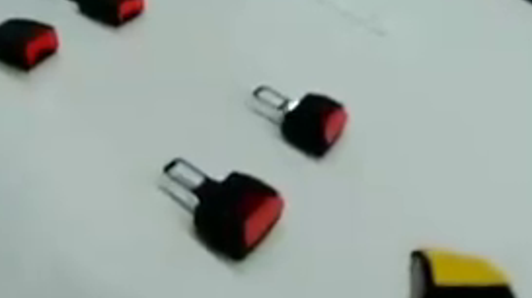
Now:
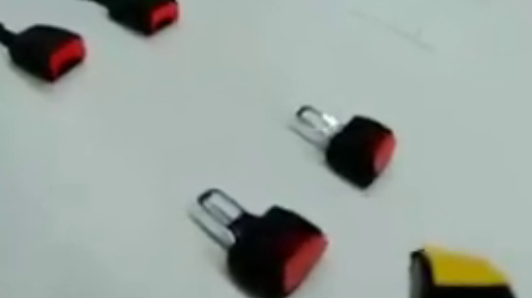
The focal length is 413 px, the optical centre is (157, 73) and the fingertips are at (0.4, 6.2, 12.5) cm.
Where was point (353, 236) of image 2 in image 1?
[309, 199]
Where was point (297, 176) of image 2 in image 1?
[254, 146]
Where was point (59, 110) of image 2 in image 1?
[35, 98]
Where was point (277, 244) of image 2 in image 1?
[237, 205]
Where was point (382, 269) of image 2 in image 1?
[341, 231]
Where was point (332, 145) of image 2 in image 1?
[286, 119]
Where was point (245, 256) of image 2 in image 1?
[209, 216]
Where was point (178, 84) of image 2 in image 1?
[144, 70]
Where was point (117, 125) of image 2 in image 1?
[89, 108]
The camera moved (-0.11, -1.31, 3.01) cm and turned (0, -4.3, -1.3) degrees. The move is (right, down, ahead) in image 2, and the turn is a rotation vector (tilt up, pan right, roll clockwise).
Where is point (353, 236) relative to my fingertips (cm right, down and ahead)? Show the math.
Same point in image 1: (309, 199)
Lens distortion: too large to triangulate
Depth ≈ 24.3 cm
Right of the camera ≈ 13.4 cm
Down from the camera ≈ 11.1 cm
Offset = (right, down, depth) - fingertips = (13.4, 11.1, 24.3) - (0.4, 6.2, 12.5) = (13.0, 4.9, 11.8) cm
Would closing now pinch that exact spot? no
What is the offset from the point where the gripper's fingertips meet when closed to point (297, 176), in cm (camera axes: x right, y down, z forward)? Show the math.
Same point in image 1: (254, 146)
Lens distortion: too large to triangulate
Depth ≈ 28.8 cm
Right of the camera ≈ 10.4 cm
Down from the camera ≈ 7.6 cm
Offset = (right, down, depth) - fingertips = (10.4, 7.6, 28.8) - (0.4, 6.2, 12.5) = (10.0, 1.4, 16.3) cm
Would closing now pinch that exact spot? no
